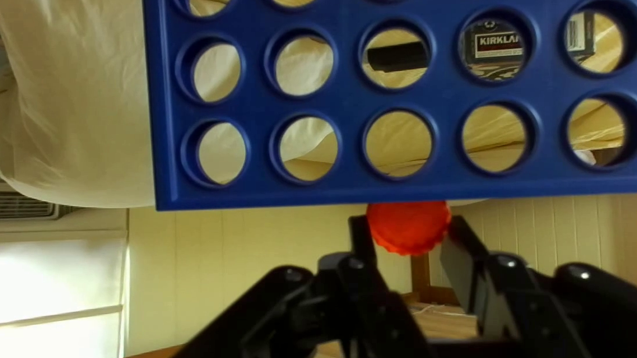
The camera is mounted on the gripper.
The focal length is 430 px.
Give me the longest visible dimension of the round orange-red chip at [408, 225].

2.8 centimetres.

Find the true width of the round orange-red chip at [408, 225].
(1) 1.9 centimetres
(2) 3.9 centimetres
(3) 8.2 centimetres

1

